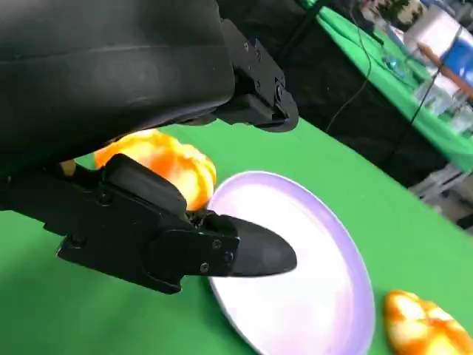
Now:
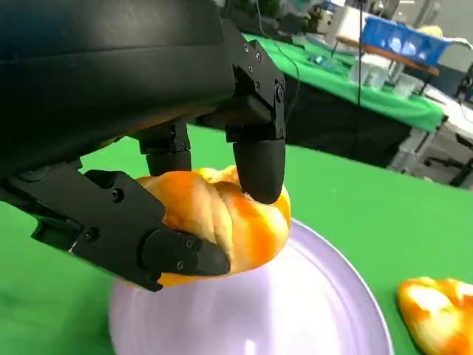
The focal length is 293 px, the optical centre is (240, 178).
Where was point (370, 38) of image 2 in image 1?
[452, 62]
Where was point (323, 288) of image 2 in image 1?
[334, 271]
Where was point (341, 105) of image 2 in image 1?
[394, 116]
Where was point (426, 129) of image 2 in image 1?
[462, 168]
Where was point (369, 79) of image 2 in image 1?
[432, 102]
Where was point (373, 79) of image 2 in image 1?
[436, 103]
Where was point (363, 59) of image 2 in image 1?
[436, 81]
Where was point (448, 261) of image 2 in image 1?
[432, 288]
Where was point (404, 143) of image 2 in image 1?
[436, 172]
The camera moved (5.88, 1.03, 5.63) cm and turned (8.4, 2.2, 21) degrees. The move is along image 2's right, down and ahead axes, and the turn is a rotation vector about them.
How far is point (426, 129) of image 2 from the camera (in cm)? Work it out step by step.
Match in image 1: (462, 168)
Lens distortion: small
With the camera's turn undone = (462, 168) rotated by (-8.4, -2.2, -21) degrees = (432, 136)
Disparity in y = 136 - 129 = 7 px, too small to triangulate
Depth by eye ≈ 86.6 cm
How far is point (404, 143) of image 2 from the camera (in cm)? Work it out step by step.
Match in image 1: (436, 172)
Lens distortion: small
With the camera's turn undone = (436, 172) rotated by (-8.4, -2.2, -21) degrees = (412, 148)
Disparity in x = 412 - 404 = 8 px, too small to triangulate
Depth by eye ≈ 90.5 cm
